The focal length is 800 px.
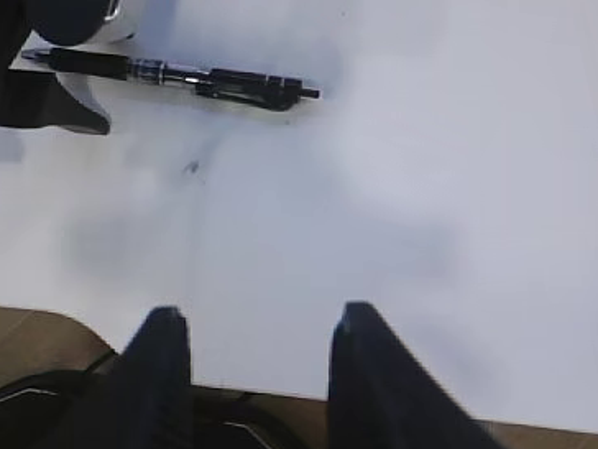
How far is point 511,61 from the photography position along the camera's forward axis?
369mm

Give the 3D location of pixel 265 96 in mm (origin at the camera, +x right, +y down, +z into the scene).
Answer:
(-15, -59, 368)

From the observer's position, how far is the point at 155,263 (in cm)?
37.0

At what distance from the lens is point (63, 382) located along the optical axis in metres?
1.097

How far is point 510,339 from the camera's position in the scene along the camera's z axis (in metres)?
0.353

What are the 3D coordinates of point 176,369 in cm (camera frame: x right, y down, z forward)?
(-1.5, 1.8, 10.3)

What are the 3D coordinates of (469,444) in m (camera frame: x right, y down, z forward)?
(0.017, 0.022, 0.084)

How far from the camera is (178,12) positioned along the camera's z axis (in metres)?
0.387

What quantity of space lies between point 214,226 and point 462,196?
11.3cm

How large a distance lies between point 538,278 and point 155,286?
16.8 centimetres

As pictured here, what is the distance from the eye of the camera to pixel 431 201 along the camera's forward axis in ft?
1.192

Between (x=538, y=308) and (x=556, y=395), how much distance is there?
1.40 inches

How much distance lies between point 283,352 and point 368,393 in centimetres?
27.0

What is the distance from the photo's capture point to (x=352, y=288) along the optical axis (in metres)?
0.361

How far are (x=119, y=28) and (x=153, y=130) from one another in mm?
151

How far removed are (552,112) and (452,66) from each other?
0.049 metres

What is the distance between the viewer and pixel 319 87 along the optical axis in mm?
376

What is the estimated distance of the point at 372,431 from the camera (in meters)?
0.091
